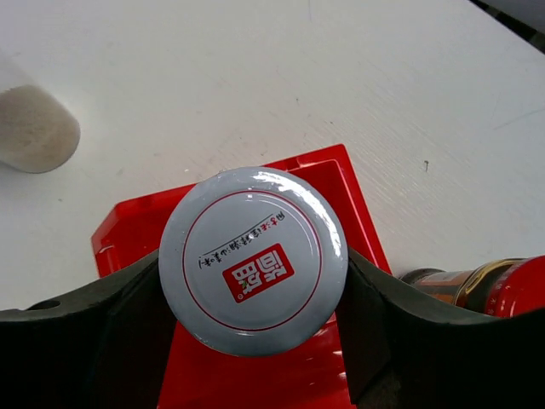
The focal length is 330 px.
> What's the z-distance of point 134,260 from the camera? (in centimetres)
23.6
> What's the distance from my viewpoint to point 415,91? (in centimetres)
30.1
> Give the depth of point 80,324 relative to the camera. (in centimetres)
6.6
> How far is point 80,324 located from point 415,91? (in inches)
12.5
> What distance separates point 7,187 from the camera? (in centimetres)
27.0
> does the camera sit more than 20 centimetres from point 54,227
Yep
